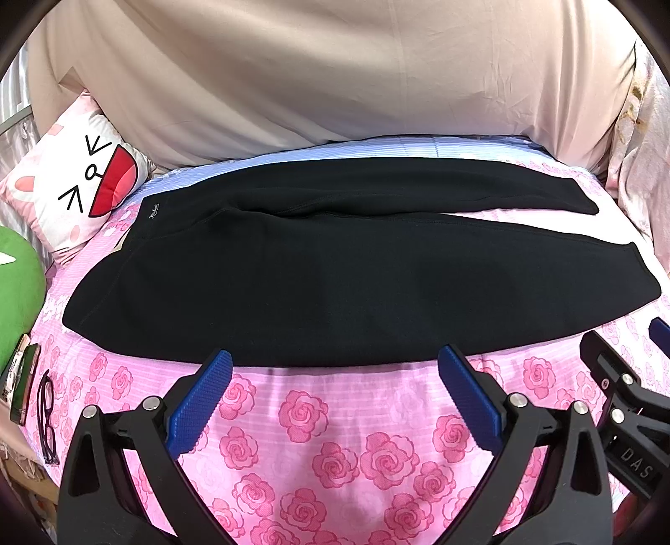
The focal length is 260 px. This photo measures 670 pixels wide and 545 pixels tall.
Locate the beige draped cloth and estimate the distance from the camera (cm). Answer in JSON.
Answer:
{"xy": [335, 76], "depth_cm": 31.8}

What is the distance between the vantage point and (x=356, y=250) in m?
0.25

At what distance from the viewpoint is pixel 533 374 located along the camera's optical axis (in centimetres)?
14.7

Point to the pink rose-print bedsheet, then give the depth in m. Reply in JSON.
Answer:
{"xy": [327, 440], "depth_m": 0.143}

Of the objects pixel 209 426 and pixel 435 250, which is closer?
pixel 209 426

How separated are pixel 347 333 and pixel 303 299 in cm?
5.0

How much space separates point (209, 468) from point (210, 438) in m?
0.02

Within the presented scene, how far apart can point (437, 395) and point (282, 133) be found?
0.50m

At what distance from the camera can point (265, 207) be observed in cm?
29.3

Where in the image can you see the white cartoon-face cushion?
(80, 185)

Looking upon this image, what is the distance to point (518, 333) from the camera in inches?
6.83

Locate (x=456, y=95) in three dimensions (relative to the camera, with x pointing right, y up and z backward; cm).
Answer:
(21.4, 31.0, -33.2)

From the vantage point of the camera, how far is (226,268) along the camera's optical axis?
243 mm

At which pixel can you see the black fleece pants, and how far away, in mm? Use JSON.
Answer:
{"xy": [335, 277], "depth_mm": 232}

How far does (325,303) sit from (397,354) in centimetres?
7.3

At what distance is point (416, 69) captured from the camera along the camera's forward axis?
0.30 m

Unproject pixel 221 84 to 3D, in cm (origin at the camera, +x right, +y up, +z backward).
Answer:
(-20.4, 34.2, -34.1)

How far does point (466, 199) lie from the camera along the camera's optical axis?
0.29 m

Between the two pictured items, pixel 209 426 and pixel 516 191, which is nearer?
pixel 209 426

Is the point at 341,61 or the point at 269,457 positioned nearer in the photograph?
the point at 269,457

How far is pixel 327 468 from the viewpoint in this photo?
0.13m
